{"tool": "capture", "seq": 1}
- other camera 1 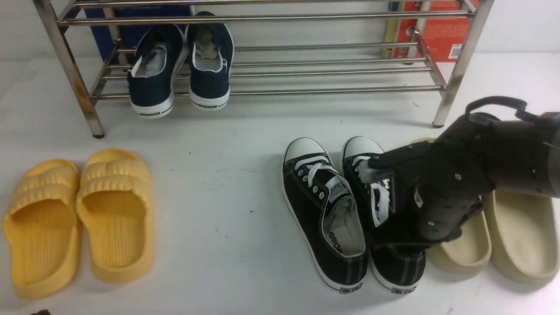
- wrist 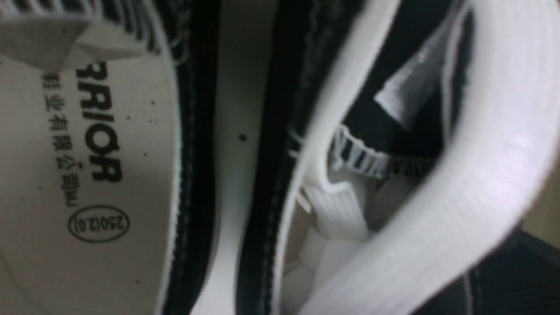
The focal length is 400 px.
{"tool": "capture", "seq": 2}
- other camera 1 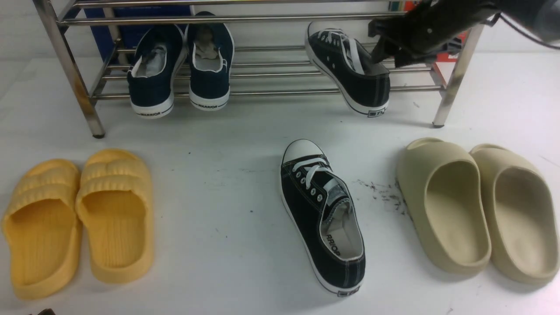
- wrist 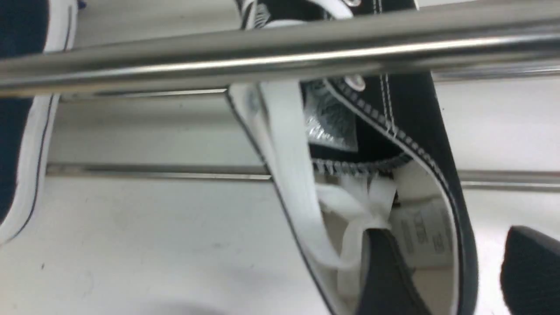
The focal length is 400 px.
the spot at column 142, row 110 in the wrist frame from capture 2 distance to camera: 38.6 centimetres.
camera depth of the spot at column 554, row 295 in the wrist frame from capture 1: 9.0 centimetres.
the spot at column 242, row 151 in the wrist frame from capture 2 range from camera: 34.0 centimetres.
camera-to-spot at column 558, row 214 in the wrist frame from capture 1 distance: 14.8 centimetres.
